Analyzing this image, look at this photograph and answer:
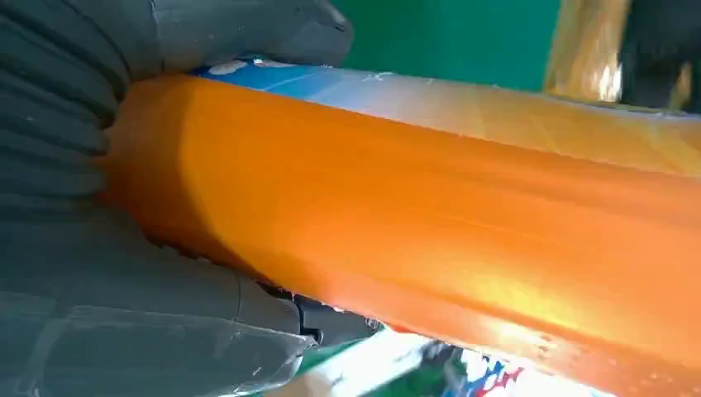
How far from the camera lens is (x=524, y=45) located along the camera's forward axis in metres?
0.277

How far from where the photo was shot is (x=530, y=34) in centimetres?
27.2

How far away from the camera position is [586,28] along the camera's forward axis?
264 mm

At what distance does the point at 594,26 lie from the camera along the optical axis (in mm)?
261

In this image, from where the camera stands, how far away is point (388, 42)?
0.231 meters

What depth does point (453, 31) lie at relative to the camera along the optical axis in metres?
0.245
